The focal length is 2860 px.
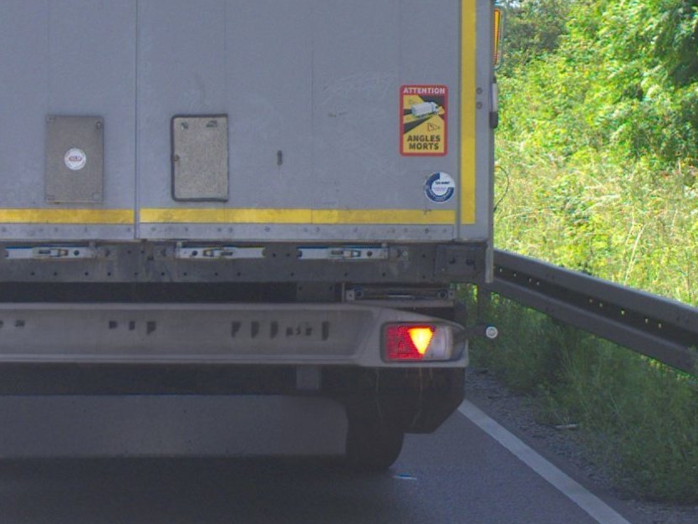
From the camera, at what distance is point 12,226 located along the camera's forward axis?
1002 centimetres

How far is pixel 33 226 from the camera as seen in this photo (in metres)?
10.0

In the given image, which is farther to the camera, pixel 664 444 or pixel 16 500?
pixel 664 444

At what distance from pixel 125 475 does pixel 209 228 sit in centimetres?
310

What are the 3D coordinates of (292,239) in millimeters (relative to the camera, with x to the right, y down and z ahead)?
(-203, -79, 10274)

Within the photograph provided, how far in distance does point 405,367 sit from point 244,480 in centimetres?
272

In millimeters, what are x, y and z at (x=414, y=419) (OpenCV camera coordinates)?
(232, 558, 10270)

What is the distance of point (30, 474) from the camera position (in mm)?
12946

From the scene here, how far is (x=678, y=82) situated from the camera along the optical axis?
32.1 metres

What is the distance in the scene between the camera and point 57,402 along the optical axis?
11.1 meters

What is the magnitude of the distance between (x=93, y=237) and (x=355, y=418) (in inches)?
44.9

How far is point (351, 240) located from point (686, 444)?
3.13 metres

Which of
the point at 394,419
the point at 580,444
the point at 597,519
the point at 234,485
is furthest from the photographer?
the point at 580,444

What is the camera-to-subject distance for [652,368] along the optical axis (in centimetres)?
1548

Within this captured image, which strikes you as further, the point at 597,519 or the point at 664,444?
the point at 664,444

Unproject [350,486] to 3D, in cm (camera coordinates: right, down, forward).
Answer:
(1, 98, 1270)

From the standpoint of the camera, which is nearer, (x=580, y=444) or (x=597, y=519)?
(x=597, y=519)

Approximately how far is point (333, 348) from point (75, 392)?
1341 millimetres

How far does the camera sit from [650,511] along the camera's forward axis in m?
12.2

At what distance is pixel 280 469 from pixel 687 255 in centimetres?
1384

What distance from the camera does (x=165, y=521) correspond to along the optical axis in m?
11.5

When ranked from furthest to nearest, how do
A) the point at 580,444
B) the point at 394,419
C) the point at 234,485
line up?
the point at 580,444 → the point at 234,485 → the point at 394,419

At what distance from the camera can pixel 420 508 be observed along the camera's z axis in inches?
471
